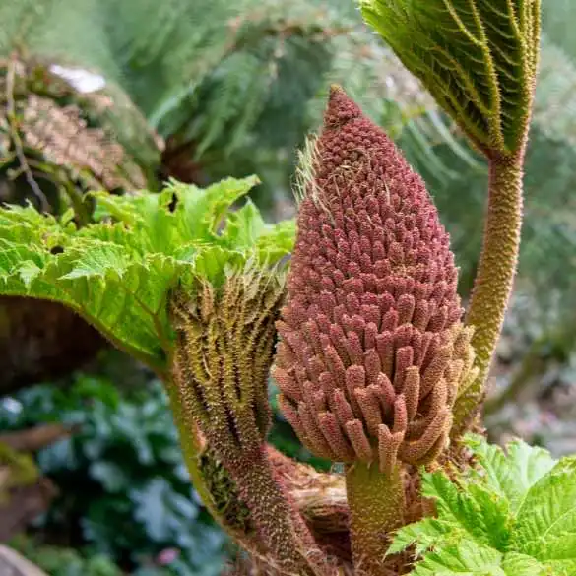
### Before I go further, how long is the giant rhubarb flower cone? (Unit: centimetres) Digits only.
38.3

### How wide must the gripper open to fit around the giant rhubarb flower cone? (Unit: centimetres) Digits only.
14.3

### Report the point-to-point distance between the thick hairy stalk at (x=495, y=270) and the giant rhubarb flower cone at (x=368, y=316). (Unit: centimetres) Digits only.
16.4

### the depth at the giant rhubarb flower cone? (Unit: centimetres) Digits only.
83.3

